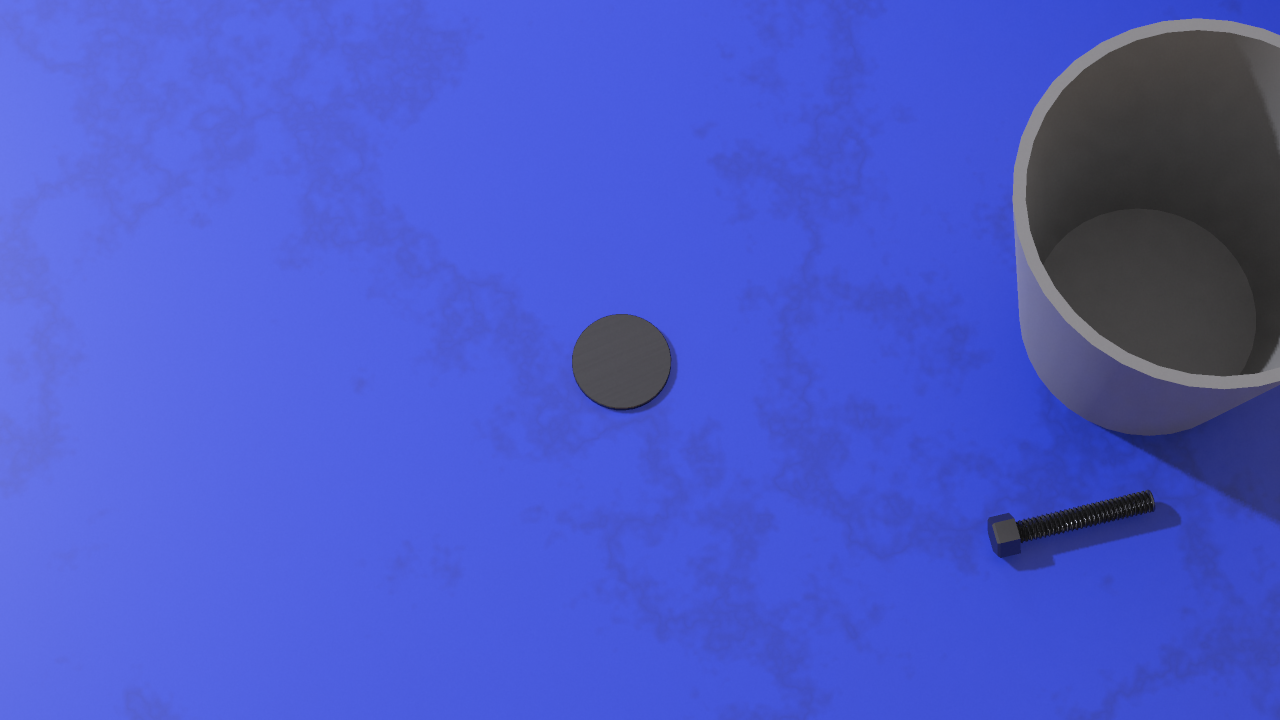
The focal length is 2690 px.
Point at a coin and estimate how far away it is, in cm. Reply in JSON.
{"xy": [621, 362], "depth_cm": 69.1}
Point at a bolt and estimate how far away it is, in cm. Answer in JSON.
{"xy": [1082, 516], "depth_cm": 67.4}
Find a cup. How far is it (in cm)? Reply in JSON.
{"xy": [1154, 226], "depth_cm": 70.1}
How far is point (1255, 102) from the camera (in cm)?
64.8
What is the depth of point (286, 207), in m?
0.705
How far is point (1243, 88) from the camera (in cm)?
64.6
